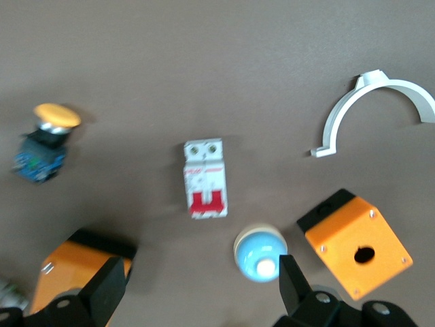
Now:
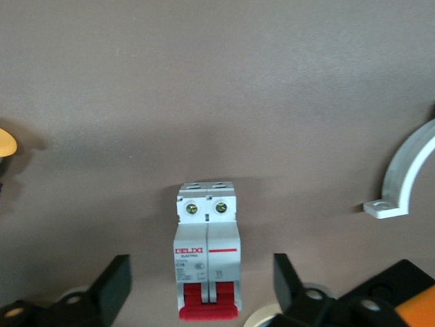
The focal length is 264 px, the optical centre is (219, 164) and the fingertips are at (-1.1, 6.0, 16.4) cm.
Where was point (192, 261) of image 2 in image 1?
[196, 177]
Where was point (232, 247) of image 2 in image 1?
[219, 167]
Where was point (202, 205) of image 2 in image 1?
[201, 147]
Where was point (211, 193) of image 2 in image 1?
[206, 141]
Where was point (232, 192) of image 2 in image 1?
[220, 140]
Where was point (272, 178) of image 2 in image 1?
[247, 135]
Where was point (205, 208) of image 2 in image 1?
[203, 149]
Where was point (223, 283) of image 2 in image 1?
[215, 192]
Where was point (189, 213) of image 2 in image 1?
[193, 153]
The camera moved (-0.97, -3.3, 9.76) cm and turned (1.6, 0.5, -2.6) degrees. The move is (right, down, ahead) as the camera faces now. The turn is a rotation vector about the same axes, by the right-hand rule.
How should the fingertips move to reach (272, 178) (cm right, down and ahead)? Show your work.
Same point in image 1: (247, 135)
Lens distortion: small
With the camera's turn undone = (247, 135) rotated by (-1.6, -0.5, 2.6) degrees = (246, 144)
Parallax in y = 144 - 178 = -34 px
Pixels from centre = 144 - 164 = -20 px
Depth = (focal length * move down - pixels from centre * move ahead) / parallax = (264 * (-3.3) - (-20) * 9.76) / (-34) = (-871.2 - (-195.2)) / (-34) = -676 / (-34) = 19.9 cm
Right of the camera = (x - centre x) * depth / focal length = (272 - 219) * 19.9 / 264 = 4.0 cm
Down from the camera = (y - centre y) * depth / focal length = (178 - 164) * 19.9 / 264 = 1.1 cm
Offset = (right, down, depth) - fingertips = (4.0, 1.1, 19.9) - (-1.1, 6.0, 16.4) = (5.1, -4.9, 3.5) cm
Between the fingers? no
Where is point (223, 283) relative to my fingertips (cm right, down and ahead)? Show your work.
Same point in image 1: (215, 192)
Lens distortion: small
With the camera's turn undone = (215, 192) rotated by (-1.6, -0.5, 2.6) degrees = (211, 199)
Parallax in y = 199 - 283 = -84 px
Pixels from centre = 199 - 164 = 35 px
Depth = (focal length * move down - pixels from centre * move ahead) / parallax = (264 * (-3.3) - 35 * 9.76) / (-84) = (-871.2 - 341.6) / (-84) = -1212.8 / (-84) = 14.4 cm
Right of the camera = (x - centre x) * depth / focal length = (223 - 219) * 14.4 / 264 = 0.2 cm
Down from the camera = (y - centre y) * depth / focal length = (283 - 164) * 14.4 / 264 = 6.5 cm
Offset = (right, down, depth) - fingertips = (0.2, 6.5, 14.4) - (-1.1, 6.0, 16.4) = (1.3, 0.5, -2.0) cm
Between the fingers? yes
